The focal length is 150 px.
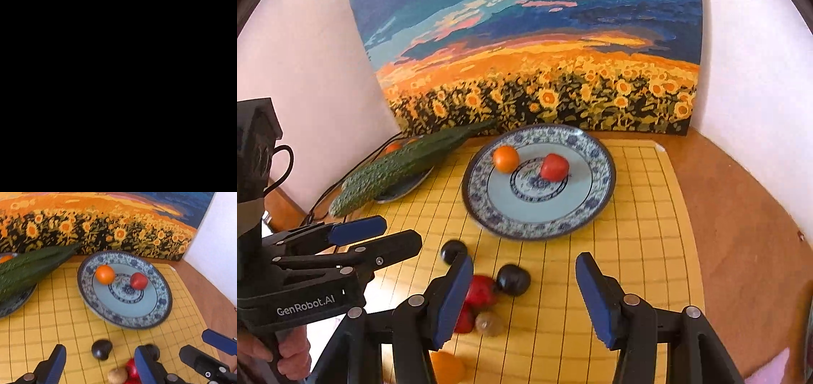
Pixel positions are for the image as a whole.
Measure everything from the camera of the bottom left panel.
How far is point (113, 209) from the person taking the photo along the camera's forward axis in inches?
9.89

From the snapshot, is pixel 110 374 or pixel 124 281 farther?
pixel 124 281

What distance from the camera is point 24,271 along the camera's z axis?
0.173 m

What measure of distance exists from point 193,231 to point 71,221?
308 mm

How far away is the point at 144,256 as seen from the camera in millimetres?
369

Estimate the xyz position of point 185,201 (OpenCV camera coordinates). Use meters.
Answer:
(0.159, -0.202, 0.274)

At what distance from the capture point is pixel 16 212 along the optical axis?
18.4 centimetres

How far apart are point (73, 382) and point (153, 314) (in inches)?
6.45

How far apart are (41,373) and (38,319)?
5.43 inches

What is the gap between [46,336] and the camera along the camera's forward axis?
0.574ft

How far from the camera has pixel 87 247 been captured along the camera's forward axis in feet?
0.974

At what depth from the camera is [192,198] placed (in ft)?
0.890

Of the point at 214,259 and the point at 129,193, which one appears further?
the point at 214,259

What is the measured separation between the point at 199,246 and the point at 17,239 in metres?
0.467

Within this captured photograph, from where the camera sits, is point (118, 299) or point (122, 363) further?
point (118, 299)

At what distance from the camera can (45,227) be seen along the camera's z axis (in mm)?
229

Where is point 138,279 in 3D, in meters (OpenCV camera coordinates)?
(0.034, -0.015, 0.256)
